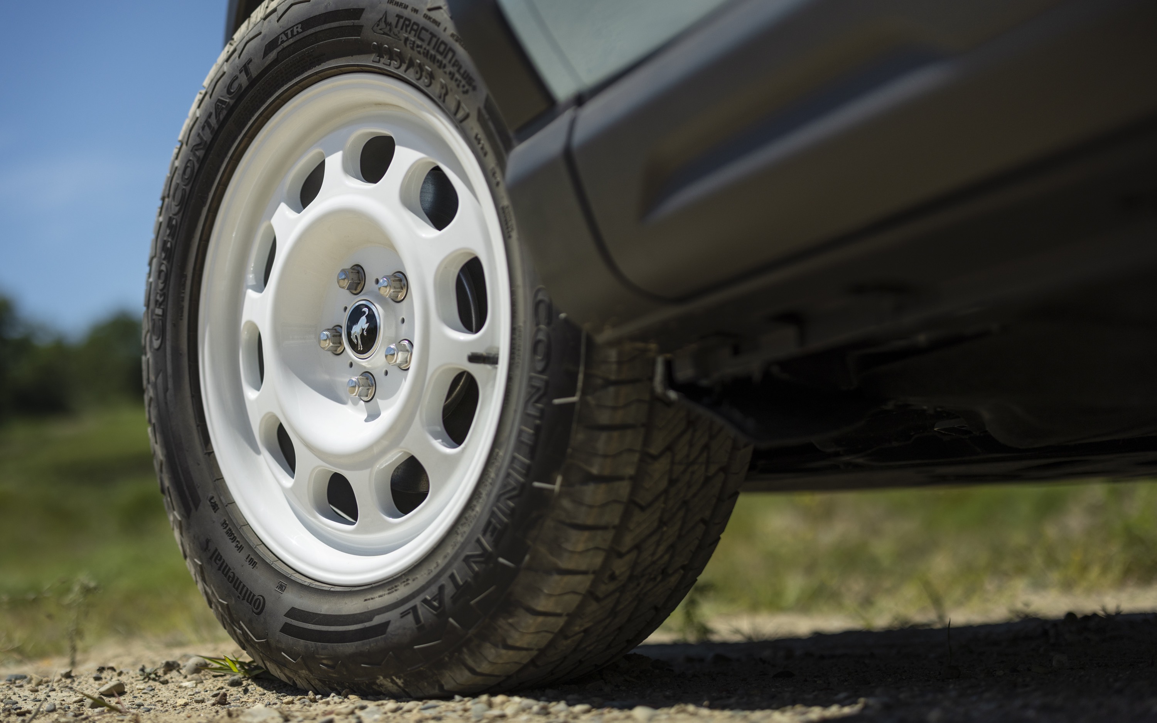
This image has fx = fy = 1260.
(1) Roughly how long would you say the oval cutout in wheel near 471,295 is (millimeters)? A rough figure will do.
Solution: 63
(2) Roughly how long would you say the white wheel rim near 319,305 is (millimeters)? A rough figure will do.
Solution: 464
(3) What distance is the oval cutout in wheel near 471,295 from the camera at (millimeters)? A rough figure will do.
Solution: 1077
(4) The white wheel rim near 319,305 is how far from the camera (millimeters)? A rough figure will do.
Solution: 1191
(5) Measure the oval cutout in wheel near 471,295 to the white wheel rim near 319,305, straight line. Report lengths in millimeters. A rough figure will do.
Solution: 191
